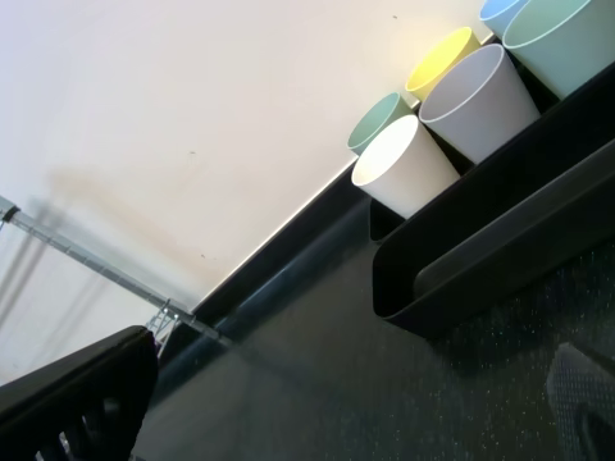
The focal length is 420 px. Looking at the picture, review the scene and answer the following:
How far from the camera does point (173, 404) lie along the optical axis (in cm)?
66.3

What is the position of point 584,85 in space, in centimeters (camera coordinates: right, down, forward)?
(17.7, -9.3, 25.2)

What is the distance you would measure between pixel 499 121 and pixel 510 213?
7.0cm

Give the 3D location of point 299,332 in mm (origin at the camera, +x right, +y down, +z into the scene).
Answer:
(-8, 114, 466)

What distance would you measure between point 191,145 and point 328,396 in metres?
0.355

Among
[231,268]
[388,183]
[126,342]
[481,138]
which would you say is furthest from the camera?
[231,268]

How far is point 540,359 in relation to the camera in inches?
8.56

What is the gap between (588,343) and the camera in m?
0.202

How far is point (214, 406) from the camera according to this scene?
0.533 metres

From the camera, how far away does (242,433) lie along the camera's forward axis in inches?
17.05

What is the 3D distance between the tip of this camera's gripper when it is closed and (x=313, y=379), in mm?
310

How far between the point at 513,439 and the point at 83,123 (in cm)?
57.3

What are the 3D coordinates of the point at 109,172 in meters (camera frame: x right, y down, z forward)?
(-0.270, -0.080, 0.584)

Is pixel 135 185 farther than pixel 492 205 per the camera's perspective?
Yes

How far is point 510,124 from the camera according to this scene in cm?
28.6

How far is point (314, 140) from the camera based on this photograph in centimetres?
51.3

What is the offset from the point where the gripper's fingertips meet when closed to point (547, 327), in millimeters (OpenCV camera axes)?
(129, 19, 129)

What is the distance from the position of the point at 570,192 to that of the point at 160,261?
22.65 inches

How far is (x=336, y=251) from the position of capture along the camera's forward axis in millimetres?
518

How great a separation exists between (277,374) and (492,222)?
27.4 centimetres

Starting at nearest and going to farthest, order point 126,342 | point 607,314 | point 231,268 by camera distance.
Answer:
point 126,342 → point 607,314 → point 231,268

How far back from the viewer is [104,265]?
680mm

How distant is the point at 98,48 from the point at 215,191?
0.214 metres

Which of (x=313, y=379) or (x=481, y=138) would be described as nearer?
(x=481, y=138)

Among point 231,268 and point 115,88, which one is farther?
point 231,268

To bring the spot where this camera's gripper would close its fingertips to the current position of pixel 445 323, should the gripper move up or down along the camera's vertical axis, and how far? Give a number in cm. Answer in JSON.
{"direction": "down", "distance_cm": 2.7}

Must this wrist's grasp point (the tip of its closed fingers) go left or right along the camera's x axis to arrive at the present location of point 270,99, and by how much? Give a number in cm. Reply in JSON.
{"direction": "left", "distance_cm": 4.8}
